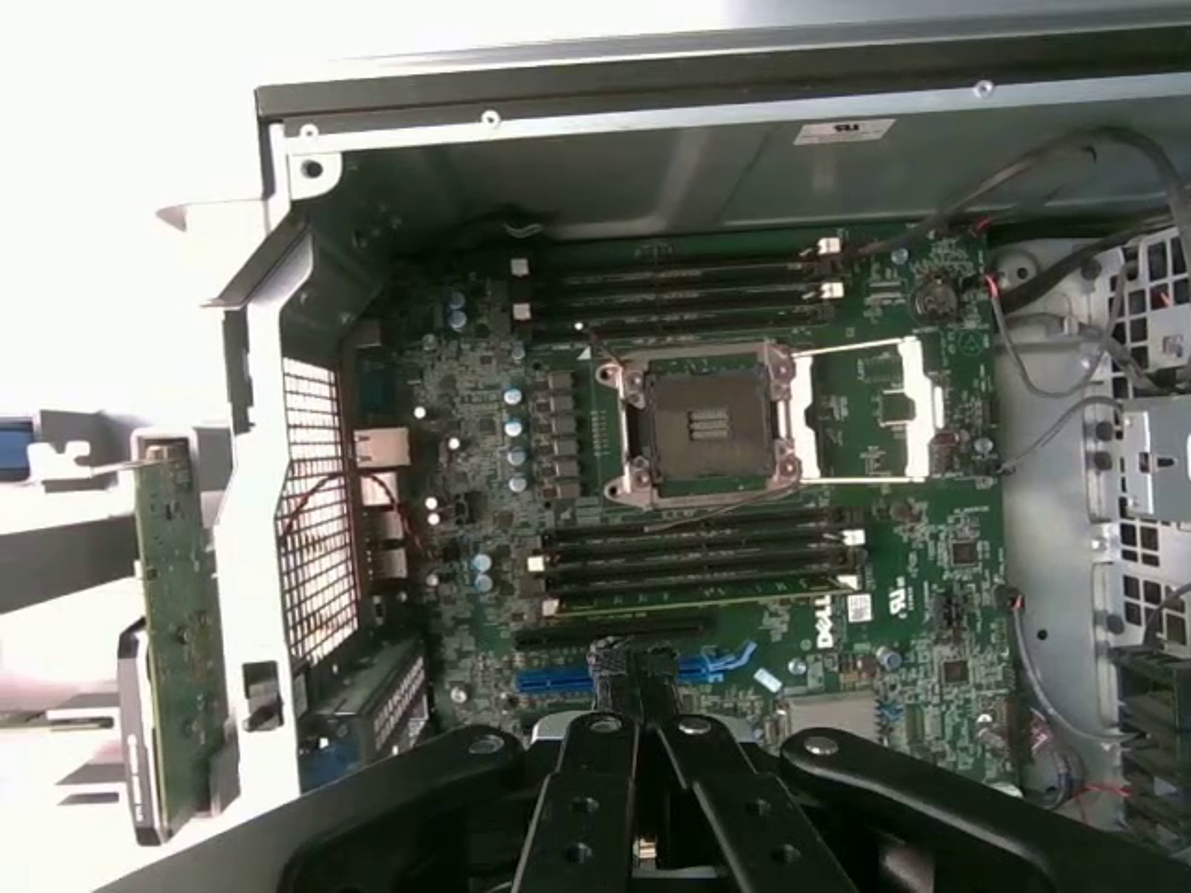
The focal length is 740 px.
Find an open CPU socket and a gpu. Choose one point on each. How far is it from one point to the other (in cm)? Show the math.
Open CPU socket: pixel (708, 426), depth: about 35.1 cm
Gpu: pixel (179, 631), depth: about 30.8 cm
Offset in the image plane: about 24.7 cm
Depth offset = 35.1 - 30.8 = 4.3 cm
Straight-line distance = sqrt(offset in the image plane^2 + depth offset^2) = sqrt(24.7^2 + 4.3^2) = 25.1 cm
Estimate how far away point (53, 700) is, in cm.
36.3
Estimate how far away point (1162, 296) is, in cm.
33.0
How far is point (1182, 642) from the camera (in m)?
0.331
